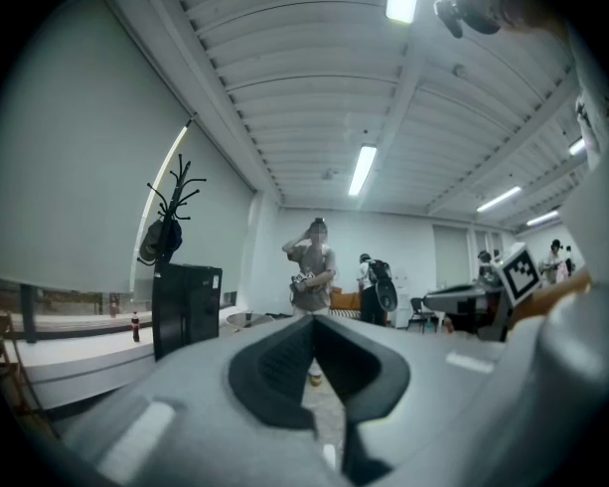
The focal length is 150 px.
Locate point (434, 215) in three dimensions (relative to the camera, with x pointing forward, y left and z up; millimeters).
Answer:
(3113, -3396, 724)

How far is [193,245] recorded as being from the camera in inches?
57.32

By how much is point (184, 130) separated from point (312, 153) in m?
1.76

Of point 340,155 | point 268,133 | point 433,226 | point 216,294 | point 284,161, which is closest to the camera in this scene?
point 216,294

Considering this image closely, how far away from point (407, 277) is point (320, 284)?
2620mm

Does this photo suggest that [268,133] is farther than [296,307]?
Yes

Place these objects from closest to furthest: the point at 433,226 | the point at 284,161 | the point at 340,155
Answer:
1. the point at 340,155
2. the point at 284,161
3. the point at 433,226

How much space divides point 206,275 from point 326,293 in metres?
1.06

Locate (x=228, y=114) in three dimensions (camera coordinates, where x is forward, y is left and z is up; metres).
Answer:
(1.292, 0.897, 1.485)

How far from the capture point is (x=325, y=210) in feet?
11.86

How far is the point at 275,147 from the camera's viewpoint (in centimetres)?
206.3

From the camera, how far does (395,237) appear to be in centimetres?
326.0

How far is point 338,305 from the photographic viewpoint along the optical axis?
9.518ft

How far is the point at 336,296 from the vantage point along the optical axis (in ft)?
9.73

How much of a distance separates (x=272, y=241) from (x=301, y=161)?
1.84m

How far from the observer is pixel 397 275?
289.9cm

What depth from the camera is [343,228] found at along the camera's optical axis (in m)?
3.46

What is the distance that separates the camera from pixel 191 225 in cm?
141.3

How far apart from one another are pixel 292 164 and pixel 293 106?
1.09 metres

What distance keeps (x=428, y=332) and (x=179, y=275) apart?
11.926 ft

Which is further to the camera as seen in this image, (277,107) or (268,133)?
(268,133)

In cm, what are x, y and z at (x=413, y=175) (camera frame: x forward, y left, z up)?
(219.6, -198.2, 123.2)

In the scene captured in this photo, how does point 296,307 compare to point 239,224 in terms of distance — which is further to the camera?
point 239,224
